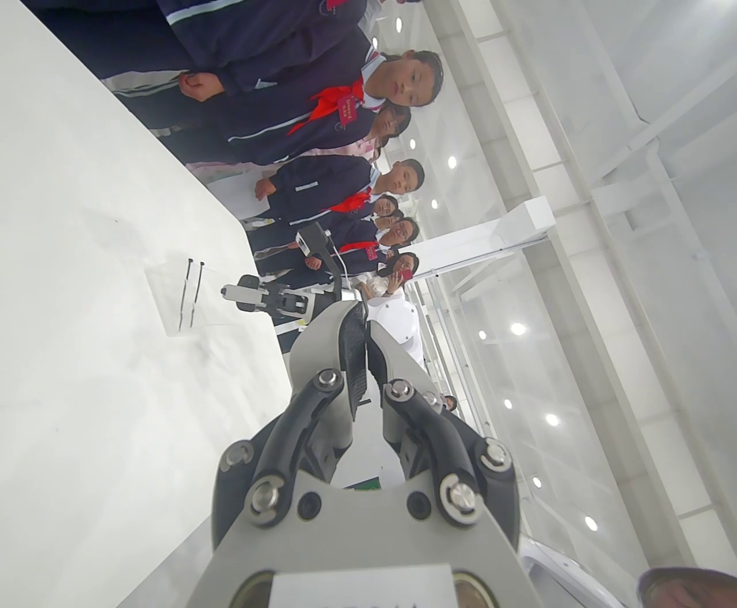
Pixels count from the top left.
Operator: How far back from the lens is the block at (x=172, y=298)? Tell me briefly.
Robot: The camera sees the block at (x=172, y=298) at a depth of 36 cm.
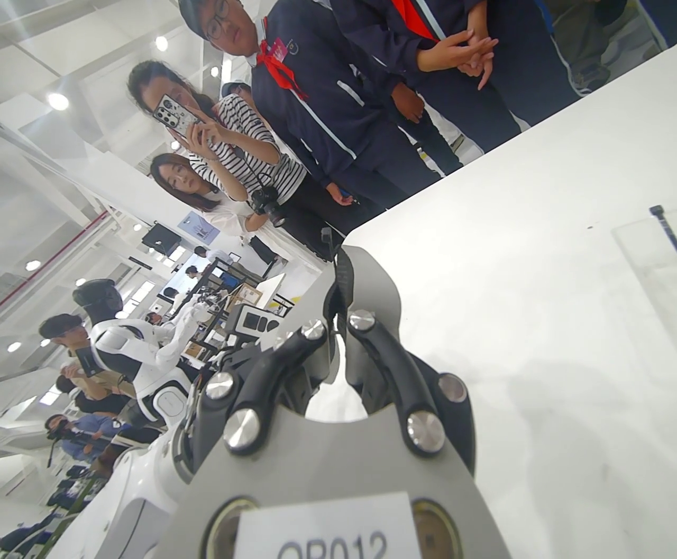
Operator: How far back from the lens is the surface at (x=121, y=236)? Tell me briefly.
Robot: The camera sees the surface at (x=121, y=236) at a depth of 367 cm.
